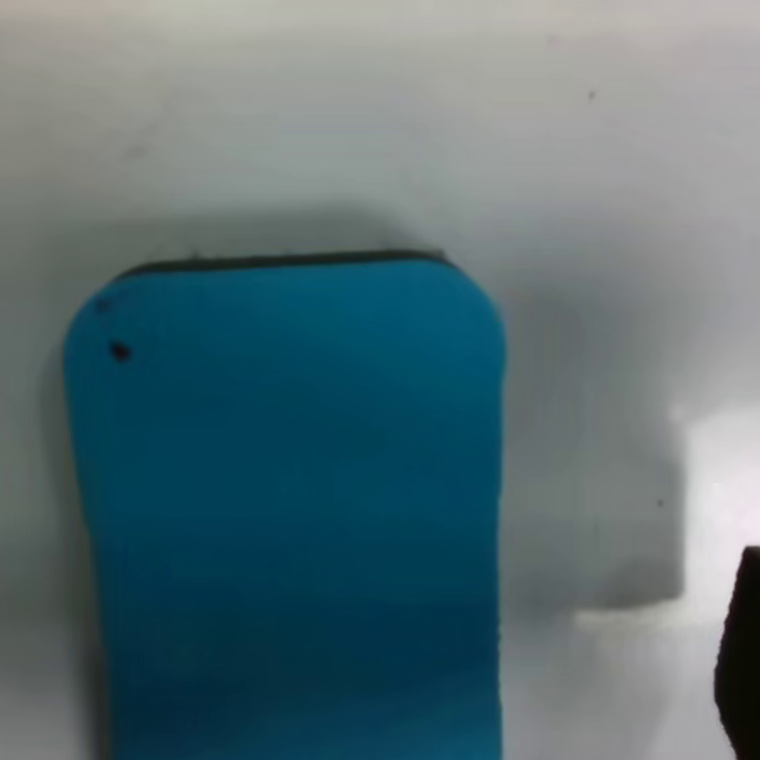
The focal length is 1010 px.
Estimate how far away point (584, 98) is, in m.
0.125
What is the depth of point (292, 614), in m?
0.132
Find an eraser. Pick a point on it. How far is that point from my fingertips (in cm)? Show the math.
Where the fingertips would meet: at (314, 668), depth ≈ 12.0 cm
Eraser: at (289, 536), depth ≈ 13.0 cm
Ahead = object depth − fingertip depth = 13.0 − 12.0 = 1.0 cm
Right of the fingertips ≈ -0.3 cm
Down from the fingertips ≈ -1.4 cm
Distance = √(ahead² + right² + down²) = √(1.0² + (-0.3)² + (-1.4)²) = 1.7 cm
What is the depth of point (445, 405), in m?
0.126
